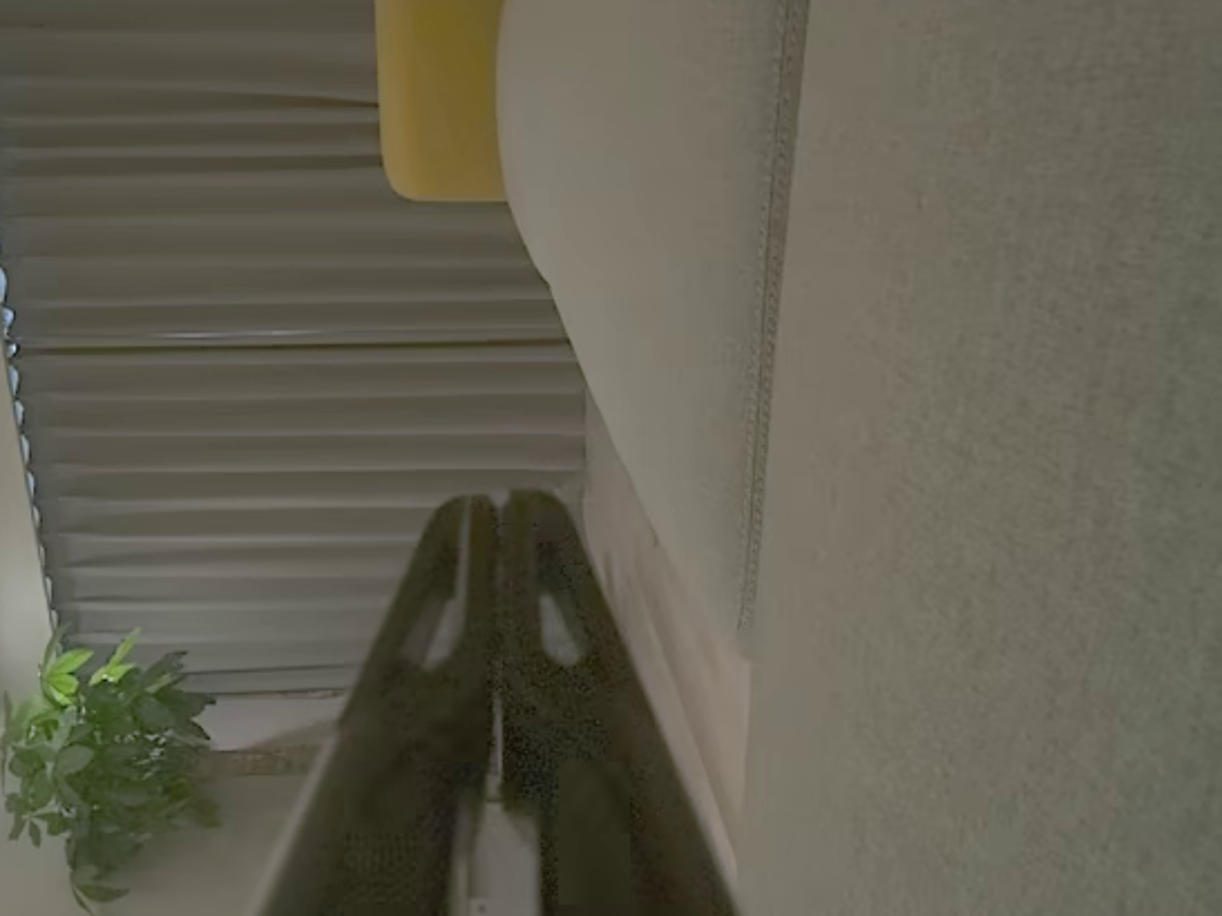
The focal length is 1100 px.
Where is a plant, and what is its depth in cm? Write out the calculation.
Position in the image: (103, 738)
Endpoints: (3, 781), (199, 766)
Size in pixels = √((199 − 3)² + (781 − 766)²) = 197 px
Real size ≈ 60.5 cm
Distance = focal length × real size ÷ size in pixels = 1100 × 60.5 ÷ 197 = 337.8 cm
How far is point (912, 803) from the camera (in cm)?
27.5
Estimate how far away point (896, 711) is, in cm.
28.2
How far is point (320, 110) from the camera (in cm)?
357.1
